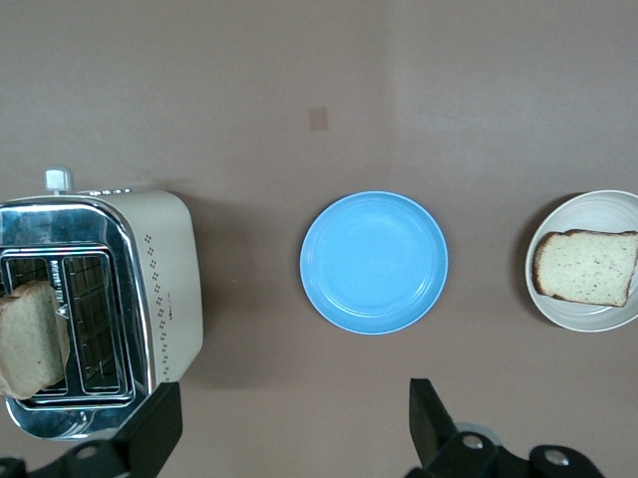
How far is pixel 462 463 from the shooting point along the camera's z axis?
0.312 feet

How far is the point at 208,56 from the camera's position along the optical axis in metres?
0.49

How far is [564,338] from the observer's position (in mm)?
560

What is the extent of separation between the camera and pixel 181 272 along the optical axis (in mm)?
461

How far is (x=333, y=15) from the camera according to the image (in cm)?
48.3

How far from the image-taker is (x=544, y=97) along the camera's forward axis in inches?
19.71

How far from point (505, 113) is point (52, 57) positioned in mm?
592

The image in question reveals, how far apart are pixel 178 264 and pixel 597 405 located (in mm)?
639

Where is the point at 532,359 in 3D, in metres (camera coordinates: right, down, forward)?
(0.311, 0.173, 0.566)

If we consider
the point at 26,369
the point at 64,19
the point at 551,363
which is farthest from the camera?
the point at 551,363

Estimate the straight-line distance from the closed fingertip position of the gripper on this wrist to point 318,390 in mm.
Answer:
441

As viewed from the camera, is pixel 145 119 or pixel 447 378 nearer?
pixel 145 119

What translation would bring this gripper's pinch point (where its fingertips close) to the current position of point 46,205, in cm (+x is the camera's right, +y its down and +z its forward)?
(-23.9, -9.6, 18.1)

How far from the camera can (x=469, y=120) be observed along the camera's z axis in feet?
1.66

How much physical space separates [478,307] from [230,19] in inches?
20.11

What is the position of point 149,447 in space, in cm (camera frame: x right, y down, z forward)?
(-5.5, 6.5, 12.2)

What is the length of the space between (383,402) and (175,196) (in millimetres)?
421

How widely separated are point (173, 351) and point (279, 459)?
0.29m

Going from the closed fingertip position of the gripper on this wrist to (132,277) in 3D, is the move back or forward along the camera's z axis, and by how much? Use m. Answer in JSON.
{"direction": "forward", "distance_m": 0.197}

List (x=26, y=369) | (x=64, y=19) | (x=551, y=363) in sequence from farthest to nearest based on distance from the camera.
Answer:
(x=551, y=363), (x=64, y=19), (x=26, y=369)

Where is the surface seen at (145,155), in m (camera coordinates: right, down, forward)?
(-0.237, -0.117, 0.514)

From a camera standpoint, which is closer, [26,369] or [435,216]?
[26,369]

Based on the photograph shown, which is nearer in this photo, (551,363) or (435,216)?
(435,216)

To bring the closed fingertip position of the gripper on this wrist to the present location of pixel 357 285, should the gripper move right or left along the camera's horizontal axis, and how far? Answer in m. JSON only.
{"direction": "right", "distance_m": 0.059}

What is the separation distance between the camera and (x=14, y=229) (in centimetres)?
34.9

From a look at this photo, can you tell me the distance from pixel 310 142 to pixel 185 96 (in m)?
0.17

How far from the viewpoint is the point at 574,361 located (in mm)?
567
